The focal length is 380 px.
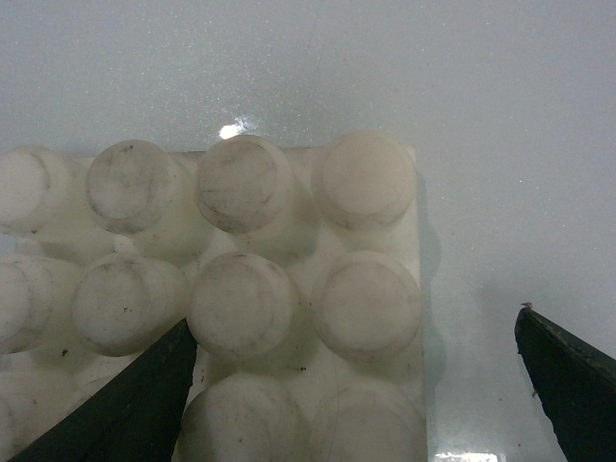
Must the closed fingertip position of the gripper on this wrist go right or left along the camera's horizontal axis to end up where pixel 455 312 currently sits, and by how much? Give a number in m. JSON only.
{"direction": "right", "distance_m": 0.037}

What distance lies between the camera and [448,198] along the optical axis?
0.403ft

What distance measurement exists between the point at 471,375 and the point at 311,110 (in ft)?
0.328

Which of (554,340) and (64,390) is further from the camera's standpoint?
(64,390)

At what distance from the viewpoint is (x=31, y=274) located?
104mm

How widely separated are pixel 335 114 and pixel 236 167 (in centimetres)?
5.2

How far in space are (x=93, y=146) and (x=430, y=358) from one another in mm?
139

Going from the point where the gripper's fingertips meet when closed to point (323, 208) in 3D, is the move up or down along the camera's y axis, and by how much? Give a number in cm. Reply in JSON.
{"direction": "up", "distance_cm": 2.9}

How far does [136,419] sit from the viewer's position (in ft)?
0.234

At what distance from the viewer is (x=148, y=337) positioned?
9.6cm

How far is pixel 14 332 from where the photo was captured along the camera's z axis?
10.1 cm

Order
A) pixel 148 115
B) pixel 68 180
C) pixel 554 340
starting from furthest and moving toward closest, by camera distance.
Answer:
pixel 148 115 > pixel 68 180 > pixel 554 340

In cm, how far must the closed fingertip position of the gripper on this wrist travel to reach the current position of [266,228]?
3.1

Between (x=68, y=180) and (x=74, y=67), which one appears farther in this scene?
(x=74, y=67)

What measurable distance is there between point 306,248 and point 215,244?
0.028m

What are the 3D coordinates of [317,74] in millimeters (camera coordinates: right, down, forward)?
(3, -57, 136)

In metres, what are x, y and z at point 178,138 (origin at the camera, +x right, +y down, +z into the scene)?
(-0.047, -0.035, 0.138)

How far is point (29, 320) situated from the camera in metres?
0.102

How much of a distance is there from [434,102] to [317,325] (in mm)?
86

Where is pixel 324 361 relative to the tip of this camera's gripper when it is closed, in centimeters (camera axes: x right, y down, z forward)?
(-0.3, 1.2, 0.6)

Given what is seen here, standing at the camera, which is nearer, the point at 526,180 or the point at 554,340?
the point at 554,340

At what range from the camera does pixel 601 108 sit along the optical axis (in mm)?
122

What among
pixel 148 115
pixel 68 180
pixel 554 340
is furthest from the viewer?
pixel 148 115

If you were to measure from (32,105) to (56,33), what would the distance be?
0.031 metres

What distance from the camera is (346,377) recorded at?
0.344ft

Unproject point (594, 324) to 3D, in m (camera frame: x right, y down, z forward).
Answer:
(0.084, 0.026, 0.112)

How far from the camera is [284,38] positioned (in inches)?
5.49
